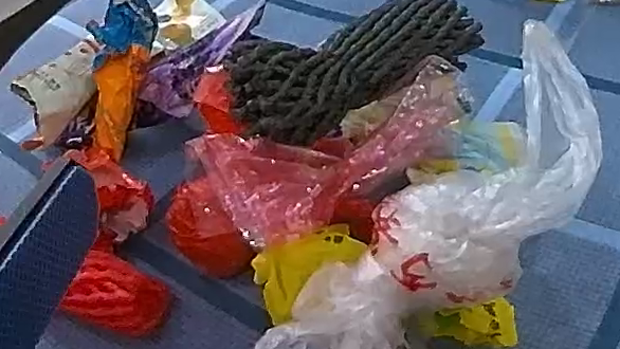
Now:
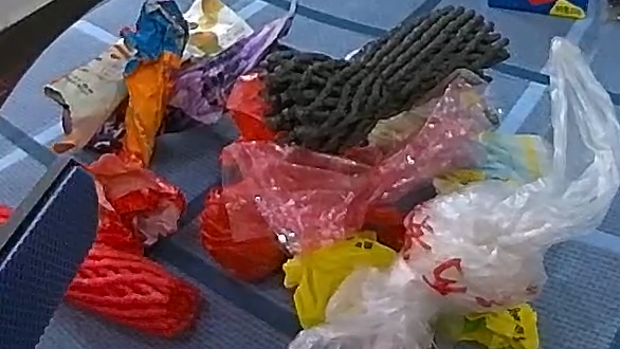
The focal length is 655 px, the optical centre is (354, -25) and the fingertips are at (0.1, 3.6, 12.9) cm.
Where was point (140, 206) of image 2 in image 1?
[108, 203]
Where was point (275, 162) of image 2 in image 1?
[239, 155]
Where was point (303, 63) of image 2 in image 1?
[267, 53]
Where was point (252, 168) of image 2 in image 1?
[215, 162]
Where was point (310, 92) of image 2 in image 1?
[274, 82]
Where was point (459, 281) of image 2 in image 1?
[427, 276]
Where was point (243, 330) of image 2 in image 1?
[215, 327]
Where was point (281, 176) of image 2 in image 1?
[245, 169]
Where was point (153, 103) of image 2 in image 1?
[123, 97]
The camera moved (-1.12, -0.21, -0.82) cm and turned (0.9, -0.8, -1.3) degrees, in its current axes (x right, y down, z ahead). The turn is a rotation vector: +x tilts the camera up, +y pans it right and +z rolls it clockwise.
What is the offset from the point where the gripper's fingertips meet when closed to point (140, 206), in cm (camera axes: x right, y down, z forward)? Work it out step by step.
In image 1: (108, 203)
Lens distortion: too large to triangulate
Estimated depth ≈ 27.2 cm
Right of the camera ≈ -9.7 cm
Down from the camera ≈ 10.5 cm
From the fingertips = (right, down, depth) − fingertips = (-9.7, 10.5, 27.2) − (0.1, 3.6, 12.9) = (-9.8, 6.9, 14.3) cm
Between the fingers? no
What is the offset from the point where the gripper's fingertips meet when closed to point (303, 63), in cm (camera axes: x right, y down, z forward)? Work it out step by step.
In image 1: (267, 53)
Lens distortion: small
Without the rotation = (267, 53) rotated by (-0.9, 0.8, 1.3) degrees = (274, 61)
Disparity in x = 274 − 303 = -29 px
Pixels from centre = 274 − 354 = -80 px
Depth = (focal length × move right − pixels from centre × move ahead) ÷ disparity = (655 × (-1.12) − (-80) × (-0.82)) ÷ (-29) = (-733.6 − 65.6) ÷ (-29) = -799.2 ÷ (-29) = 27.6 cm
Right of the camera = (x − centre x) × depth ÷ focal length = (303 − 354) × 27.6 ÷ 655 = -2.1 cm
Down from the camera = (y − centre y) × depth ÷ focal length = (63 − (-25)) × 27.6 ÷ 655 = 3.7 cm
From the fingertips = (right, down, depth) − fingertips = (-2.1, 3.7, 27.6) − (0.1, 3.6, 12.9) = (-2.2, 0.1, 14.7) cm
Between the fingers? no
